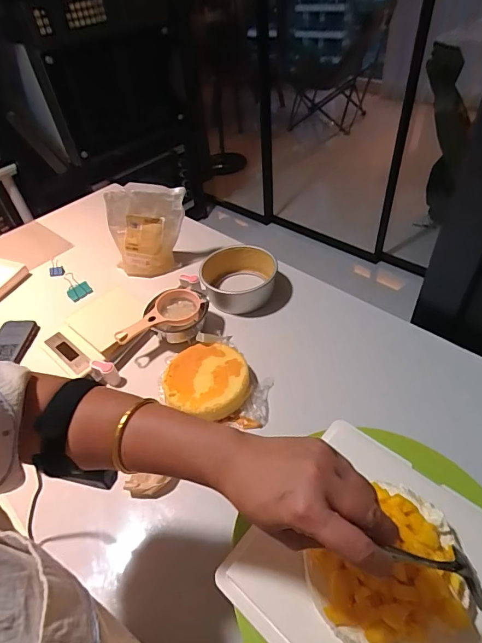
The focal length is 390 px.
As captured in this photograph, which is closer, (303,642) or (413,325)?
(303,642)

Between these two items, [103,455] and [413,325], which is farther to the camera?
[413,325]

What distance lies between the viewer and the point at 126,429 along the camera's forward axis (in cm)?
31.6

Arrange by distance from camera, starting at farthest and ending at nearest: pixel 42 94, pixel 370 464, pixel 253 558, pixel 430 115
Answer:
pixel 430 115, pixel 42 94, pixel 370 464, pixel 253 558

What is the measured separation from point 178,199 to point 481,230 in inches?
23.32

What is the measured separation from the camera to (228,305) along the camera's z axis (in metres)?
0.787

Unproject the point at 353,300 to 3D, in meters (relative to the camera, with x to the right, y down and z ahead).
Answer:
(0.226, -0.042, 0.775)

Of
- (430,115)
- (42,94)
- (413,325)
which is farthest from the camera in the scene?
(430,115)

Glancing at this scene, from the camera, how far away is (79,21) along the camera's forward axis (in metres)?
1.554

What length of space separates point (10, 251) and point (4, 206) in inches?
31.39

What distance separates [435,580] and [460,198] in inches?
21.85

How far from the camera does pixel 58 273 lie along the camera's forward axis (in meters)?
0.970

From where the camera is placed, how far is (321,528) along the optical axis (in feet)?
0.779

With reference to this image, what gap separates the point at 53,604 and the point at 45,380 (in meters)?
0.186

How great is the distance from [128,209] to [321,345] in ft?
1.696

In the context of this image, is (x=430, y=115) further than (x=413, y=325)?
Yes

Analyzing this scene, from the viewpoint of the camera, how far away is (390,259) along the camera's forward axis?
2269mm

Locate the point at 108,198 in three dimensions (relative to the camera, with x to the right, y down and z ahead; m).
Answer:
(-0.295, -0.274, 0.860)

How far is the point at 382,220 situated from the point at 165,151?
1222mm

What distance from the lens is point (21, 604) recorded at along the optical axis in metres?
0.184

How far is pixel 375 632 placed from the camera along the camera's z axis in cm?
31.9

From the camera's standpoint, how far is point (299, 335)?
80.0 cm

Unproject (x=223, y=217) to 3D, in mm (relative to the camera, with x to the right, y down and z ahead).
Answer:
(-115, -695, 2592)
